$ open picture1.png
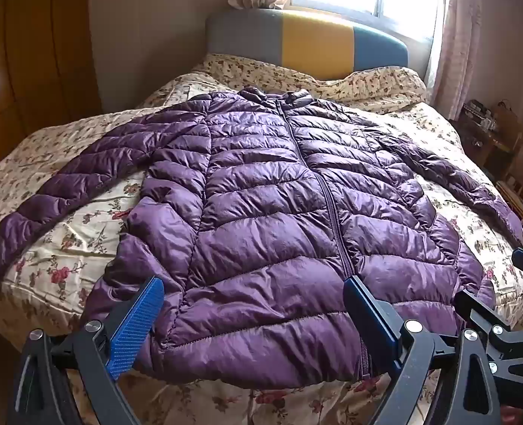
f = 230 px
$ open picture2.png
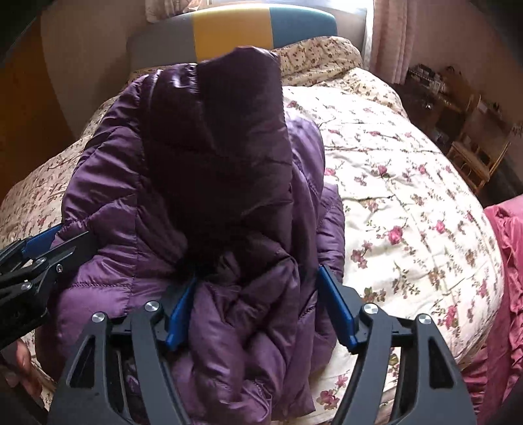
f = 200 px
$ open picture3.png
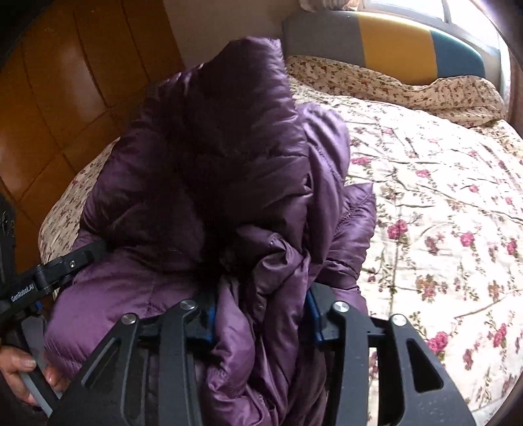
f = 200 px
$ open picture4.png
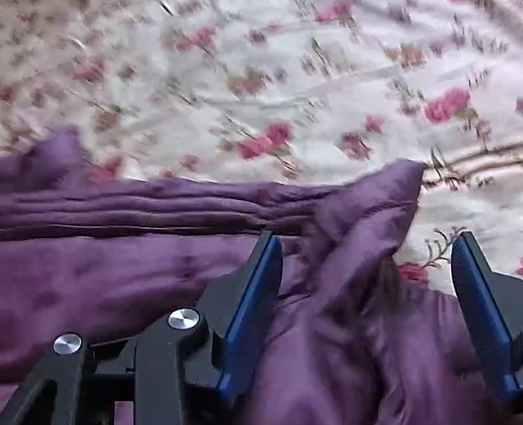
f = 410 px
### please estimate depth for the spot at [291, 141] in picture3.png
About 97 mm.

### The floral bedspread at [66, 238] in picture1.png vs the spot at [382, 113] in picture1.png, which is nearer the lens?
The closer one is the floral bedspread at [66, 238] in picture1.png.

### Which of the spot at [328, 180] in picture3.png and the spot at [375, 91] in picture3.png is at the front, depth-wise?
The spot at [328, 180] in picture3.png is closer to the camera.

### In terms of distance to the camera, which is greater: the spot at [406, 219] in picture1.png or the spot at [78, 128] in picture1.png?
The spot at [78, 128] in picture1.png is the more distant one.

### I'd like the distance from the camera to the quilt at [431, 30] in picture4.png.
Roughly 227 mm.

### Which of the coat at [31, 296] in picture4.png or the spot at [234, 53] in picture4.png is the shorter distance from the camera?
I'd say the coat at [31, 296] in picture4.png.

